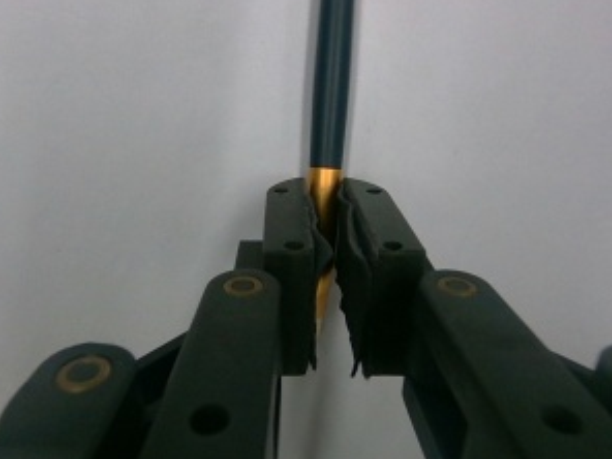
Can you tell how far point <346, 261> is from the camera (cm)? No need to be exact. Answer: 9
How far from point <280, 44> is point <598, 269> (cm)? No need to be exact. Answer: 10
What's the z-distance of point <147, 11> from the camera (cm)? No need to be exact. Answer: 10
Camera distance of point <468, 83> (cm)? No need to be exact. Answer: 11
Between point <335, 106> and point <468, 83>, how far is it (cm)? No need to be exact. Answer: 3
